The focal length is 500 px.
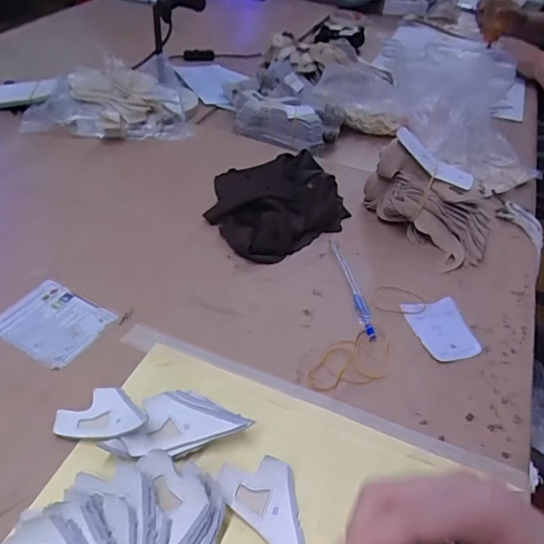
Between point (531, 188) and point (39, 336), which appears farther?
point (531, 188)

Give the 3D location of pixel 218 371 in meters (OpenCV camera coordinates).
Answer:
(-0.046, 0.084, 0.425)

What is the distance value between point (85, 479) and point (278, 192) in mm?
365

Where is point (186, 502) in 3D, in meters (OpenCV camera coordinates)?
(-0.055, 0.147, 0.318)

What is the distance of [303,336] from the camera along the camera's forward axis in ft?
1.51

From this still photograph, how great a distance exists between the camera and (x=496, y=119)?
0.95 metres

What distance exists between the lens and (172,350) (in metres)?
0.43

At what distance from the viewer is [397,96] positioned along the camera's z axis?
864mm

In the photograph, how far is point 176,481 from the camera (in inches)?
12.86

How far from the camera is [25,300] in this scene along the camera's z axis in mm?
462

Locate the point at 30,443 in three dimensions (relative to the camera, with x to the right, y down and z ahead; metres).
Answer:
(-0.176, 0.125, 0.364)

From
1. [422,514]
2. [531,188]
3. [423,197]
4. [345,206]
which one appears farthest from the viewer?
[531,188]

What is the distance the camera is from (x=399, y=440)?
39.1cm

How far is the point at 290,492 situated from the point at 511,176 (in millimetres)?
612

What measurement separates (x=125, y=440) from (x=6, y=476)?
0.275 feet

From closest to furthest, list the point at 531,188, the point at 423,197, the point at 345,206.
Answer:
the point at 423,197
the point at 345,206
the point at 531,188

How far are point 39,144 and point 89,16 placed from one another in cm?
45.3

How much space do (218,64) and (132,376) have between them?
753 mm

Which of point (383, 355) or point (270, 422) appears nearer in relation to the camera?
point (270, 422)

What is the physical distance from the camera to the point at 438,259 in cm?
55.7

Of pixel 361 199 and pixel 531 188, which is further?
pixel 531 188

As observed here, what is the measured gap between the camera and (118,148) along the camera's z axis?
0.68 meters

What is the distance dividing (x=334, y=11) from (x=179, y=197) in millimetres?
987
